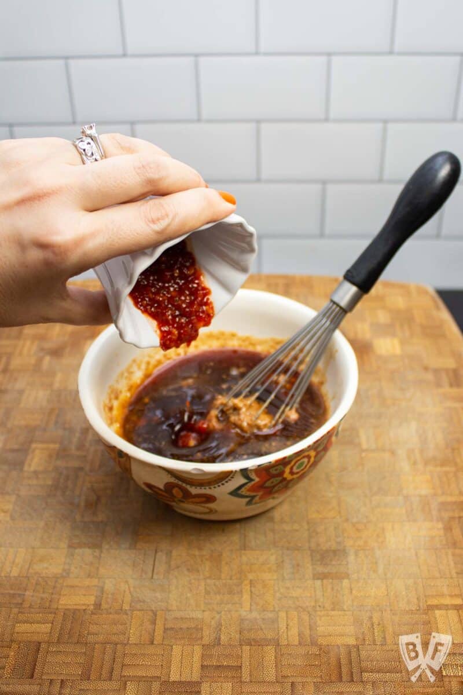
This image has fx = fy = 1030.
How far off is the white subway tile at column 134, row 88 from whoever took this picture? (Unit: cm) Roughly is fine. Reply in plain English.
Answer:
The white subway tile at column 134, row 88 has a depth from the camera of 113 cm.
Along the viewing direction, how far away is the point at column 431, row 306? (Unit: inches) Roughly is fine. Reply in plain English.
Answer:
The depth of the point at column 431, row 306 is 39 in.
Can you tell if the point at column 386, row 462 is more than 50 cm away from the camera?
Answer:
yes
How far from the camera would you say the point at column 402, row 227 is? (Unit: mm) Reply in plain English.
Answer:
Looking through the camera, the point at column 402, row 227 is about 763 mm away.
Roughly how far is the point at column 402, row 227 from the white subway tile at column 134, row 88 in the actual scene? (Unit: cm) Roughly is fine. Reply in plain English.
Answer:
The segment joining the point at column 402, row 227 and the white subway tile at column 134, row 88 has a length of 48 cm.
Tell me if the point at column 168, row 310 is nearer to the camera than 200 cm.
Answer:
yes
